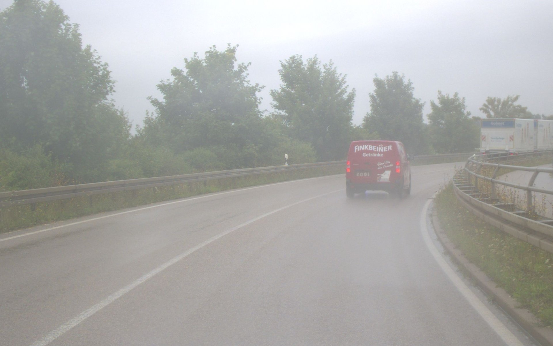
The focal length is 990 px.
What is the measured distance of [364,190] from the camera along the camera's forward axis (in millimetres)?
31933

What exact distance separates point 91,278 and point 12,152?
59.2 feet

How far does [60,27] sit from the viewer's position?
3144 centimetres

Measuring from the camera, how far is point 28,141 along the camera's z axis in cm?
3122

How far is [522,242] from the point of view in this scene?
12579 millimetres

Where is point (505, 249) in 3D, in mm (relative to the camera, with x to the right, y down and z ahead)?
(3171, 1084, 13535)

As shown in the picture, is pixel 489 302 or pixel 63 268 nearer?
pixel 489 302

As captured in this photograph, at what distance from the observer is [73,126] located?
31074 mm

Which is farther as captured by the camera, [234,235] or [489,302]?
[234,235]

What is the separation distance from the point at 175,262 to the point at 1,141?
18.5 m

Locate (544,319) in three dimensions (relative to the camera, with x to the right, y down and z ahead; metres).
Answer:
(2.35, 1.30, 8.62)

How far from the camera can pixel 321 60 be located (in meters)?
67.0

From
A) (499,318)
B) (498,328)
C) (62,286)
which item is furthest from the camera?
(62,286)

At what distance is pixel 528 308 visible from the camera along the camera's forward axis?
915 centimetres

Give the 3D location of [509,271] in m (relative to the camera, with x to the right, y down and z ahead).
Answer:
(2.69, 1.16, 11.31)

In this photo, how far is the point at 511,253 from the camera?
1329cm

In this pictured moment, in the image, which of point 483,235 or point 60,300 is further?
point 483,235

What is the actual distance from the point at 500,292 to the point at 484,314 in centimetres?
121

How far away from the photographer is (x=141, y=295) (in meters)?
10.6

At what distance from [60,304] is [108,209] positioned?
15.6m

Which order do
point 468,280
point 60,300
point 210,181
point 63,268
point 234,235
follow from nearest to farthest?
1. point 60,300
2. point 468,280
3. point 63,268
4. point 234,235
5. point 210,181

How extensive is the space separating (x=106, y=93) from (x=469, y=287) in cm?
2226

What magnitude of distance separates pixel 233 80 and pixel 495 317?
42436 millimetres
